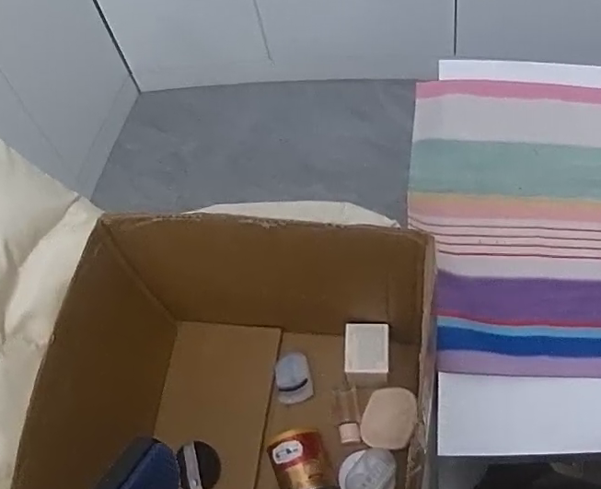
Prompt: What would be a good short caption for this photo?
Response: Small items in an open cardboard box

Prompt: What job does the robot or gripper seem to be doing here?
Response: Probably picking up or placing small items in a box

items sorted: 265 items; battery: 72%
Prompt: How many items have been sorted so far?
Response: 265 items

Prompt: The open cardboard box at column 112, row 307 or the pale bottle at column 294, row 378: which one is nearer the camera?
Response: open cardboard box

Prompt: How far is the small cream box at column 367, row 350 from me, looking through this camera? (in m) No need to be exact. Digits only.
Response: 0.55

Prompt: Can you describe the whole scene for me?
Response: An open brown cardboard box holds a handful of small items, including a red-and-gold can, a small white box and a rounded beige object. To its right lies a cloth with colorful stripes, and cream fabric is bunched up on the left. Behind them are a grey surface and pale panels.

